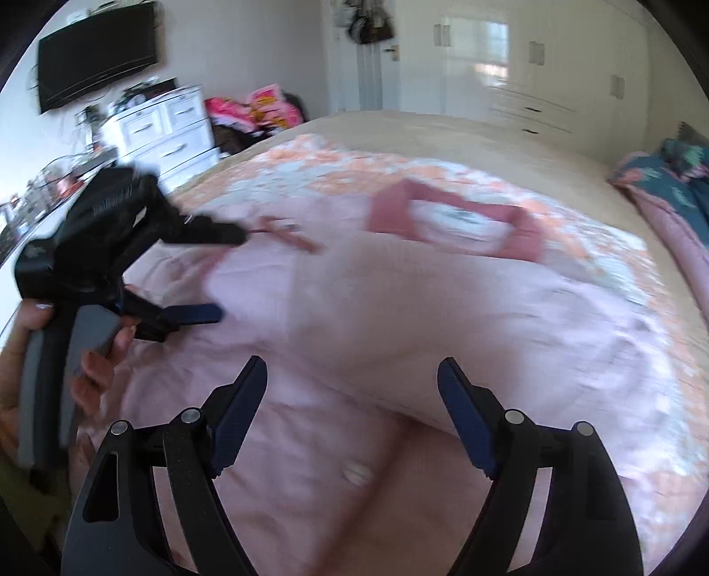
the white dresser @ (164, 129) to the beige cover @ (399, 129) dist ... 1156 mm
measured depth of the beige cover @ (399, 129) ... 884 mm
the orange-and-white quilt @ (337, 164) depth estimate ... 552 mm
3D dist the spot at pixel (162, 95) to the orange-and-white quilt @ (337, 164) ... 1198 mm
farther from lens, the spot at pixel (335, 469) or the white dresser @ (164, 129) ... the white dresser @ (164, 129)
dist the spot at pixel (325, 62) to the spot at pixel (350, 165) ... 3032 mm
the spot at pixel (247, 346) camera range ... 207 mm
